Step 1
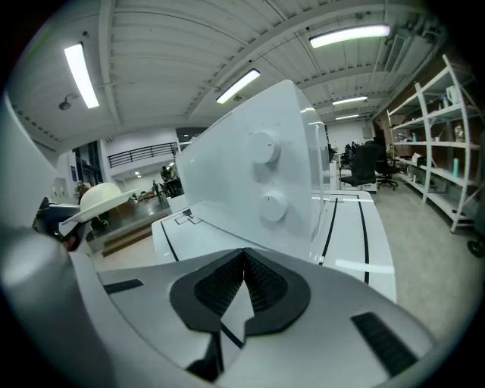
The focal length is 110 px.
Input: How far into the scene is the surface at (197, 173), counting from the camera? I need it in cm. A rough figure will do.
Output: 30
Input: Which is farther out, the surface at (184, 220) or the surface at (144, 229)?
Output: surface at (144, 229)
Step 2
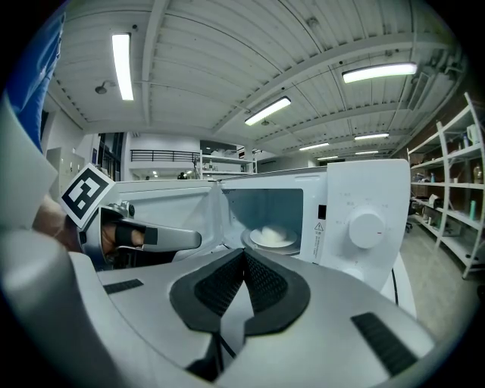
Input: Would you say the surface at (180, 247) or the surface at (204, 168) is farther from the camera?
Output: surface at (204, 168)
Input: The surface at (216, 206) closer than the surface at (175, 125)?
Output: Yes.
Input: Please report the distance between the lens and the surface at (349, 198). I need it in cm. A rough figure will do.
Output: 10
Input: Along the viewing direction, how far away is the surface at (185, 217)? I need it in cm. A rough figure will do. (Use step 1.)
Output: 46
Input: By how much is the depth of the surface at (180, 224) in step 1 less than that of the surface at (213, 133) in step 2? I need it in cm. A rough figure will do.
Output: 287
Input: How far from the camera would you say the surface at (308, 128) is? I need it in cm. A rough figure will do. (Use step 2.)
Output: 291
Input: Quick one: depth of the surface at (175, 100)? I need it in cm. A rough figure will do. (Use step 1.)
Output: 201
